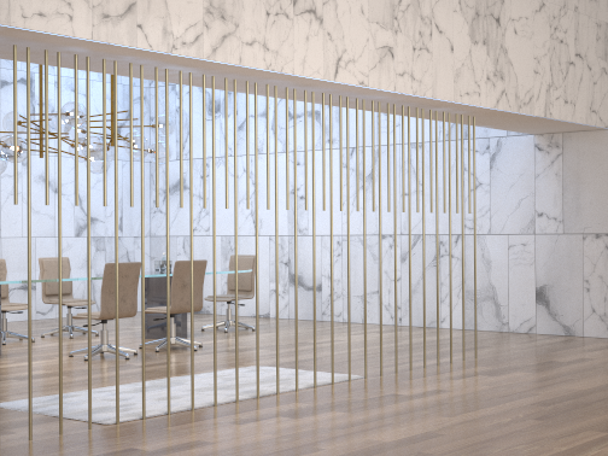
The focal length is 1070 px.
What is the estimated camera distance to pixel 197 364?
10425 millimetres

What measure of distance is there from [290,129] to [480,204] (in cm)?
341

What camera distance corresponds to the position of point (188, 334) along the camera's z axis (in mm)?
13572

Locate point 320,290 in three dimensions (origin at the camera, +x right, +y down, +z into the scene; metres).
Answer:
(0.23, 0.91, 15.65)

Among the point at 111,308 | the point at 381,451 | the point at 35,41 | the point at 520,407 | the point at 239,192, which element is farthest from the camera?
the point at 239,192

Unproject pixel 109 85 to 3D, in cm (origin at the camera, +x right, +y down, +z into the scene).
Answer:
(-316, -232, 1722)

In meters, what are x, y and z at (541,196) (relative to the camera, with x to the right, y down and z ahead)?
(2.95, -0.40, 13.49)

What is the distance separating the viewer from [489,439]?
21.8 feet

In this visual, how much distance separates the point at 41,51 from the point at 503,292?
325 inches

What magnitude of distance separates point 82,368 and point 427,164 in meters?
6.17

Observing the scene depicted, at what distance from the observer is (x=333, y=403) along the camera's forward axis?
26.4 feet

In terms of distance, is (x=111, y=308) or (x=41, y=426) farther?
(x=111, y=308)

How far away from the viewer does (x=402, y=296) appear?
14.8 metres

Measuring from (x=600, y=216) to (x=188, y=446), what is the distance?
7.99 m

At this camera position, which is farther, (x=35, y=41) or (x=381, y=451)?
(x=35, y=41)

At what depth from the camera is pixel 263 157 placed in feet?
53.6

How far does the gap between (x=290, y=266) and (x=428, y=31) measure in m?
6.81

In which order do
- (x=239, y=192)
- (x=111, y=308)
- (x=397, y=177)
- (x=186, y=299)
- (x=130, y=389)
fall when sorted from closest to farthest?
(x=130, y=389), (x=111, y=308), (x=186, y=299), (x=397, y=177), (x=239, y=192)

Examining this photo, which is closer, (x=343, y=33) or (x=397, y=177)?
(x=343, y=33)

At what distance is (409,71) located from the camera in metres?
9.50

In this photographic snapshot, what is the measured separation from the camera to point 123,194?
57.2 feet

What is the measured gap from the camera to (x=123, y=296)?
1099cm

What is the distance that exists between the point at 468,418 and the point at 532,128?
610 centimetres
